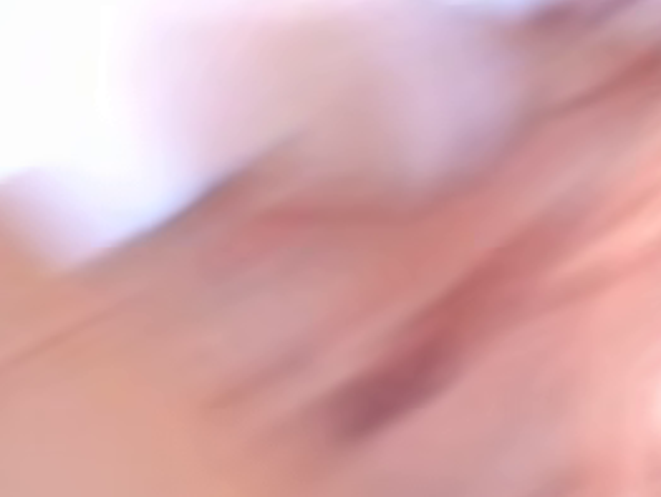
Depth to point (510, 268), please.
Its depth is about 52.5 centimeters.
Distance of point (54, 46) from camera < 100 centimeters? (Y/N)
Y
depth check: point (510, 346) beyond point (195, 92)? (Y/N)
N
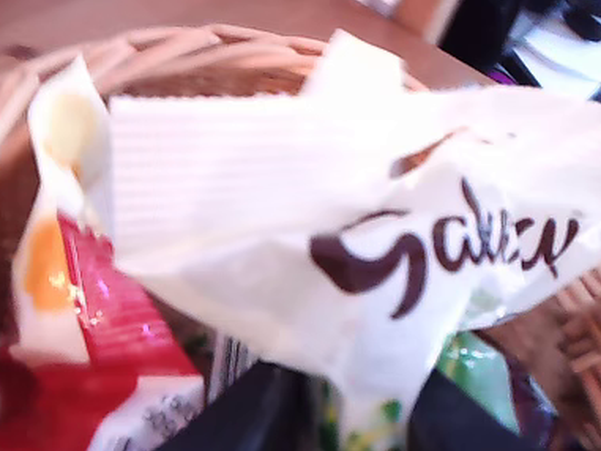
Depth to point (235, 153), please.
Its depth is about 9.5 centimeters.
Distance of point (548, 37) from camera < 210 centimeters? (Y/N)
Y
depth check: point (101, 450) beyond point (562, 89)? (Y/N)
N
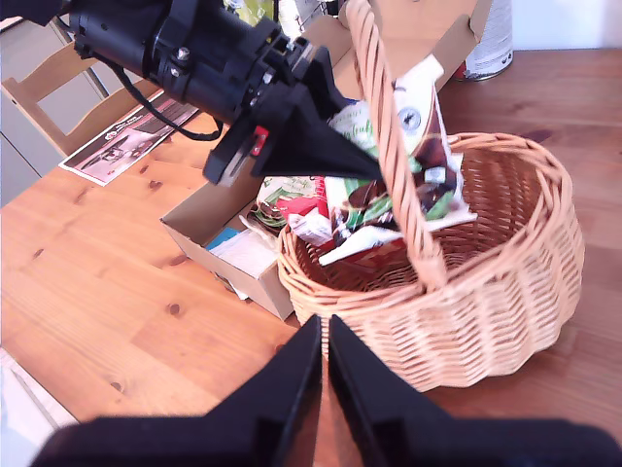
Depth to point (204, 241), please.
Its depth is about 57.6 centimeters.
Distance of point (494, 321) from camera < 10 centimeters? (Y/N)
N
depth check: point (1, 115) beyond point (553, 374)? (Y/N)
Y
